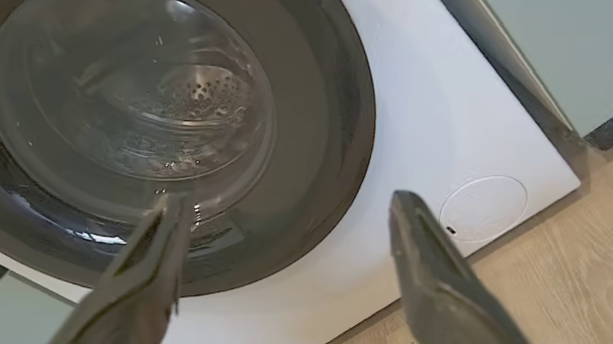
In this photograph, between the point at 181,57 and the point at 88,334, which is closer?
the point at 88,334

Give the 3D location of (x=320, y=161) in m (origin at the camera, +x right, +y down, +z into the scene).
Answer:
(0.015, -0.012, 0.537)

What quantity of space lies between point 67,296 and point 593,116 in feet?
2.37

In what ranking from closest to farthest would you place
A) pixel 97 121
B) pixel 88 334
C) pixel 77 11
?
1. pixel 88 334
2. pixel 77 11
3. pixel 97 121

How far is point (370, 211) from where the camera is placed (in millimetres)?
627

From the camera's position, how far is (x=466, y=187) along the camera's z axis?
622 millimetres

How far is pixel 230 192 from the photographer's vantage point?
59.2 centimetres

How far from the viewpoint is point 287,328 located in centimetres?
76.2

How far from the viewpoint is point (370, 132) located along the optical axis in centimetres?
51.0

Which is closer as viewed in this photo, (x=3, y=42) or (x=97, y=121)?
(x=3, y=42)

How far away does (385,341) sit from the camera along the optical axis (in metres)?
0.75

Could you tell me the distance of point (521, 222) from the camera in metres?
0.71

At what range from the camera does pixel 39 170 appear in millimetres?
555

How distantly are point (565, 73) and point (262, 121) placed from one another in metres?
0.35

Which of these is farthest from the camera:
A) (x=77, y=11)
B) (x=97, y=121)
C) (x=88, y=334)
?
(x=97, y=121)

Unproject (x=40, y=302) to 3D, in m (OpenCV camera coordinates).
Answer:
(-0.377, 0.185, 0.694)

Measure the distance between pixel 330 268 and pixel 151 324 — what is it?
0.60 metres

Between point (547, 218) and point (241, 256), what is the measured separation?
414mm

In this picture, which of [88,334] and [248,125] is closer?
[88,334]

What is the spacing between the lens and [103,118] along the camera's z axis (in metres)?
0.54

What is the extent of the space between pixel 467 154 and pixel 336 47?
0.23 metres

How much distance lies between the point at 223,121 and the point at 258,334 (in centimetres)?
36.7

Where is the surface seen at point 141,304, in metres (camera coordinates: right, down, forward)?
(-0.032, 0.025, 0.096)
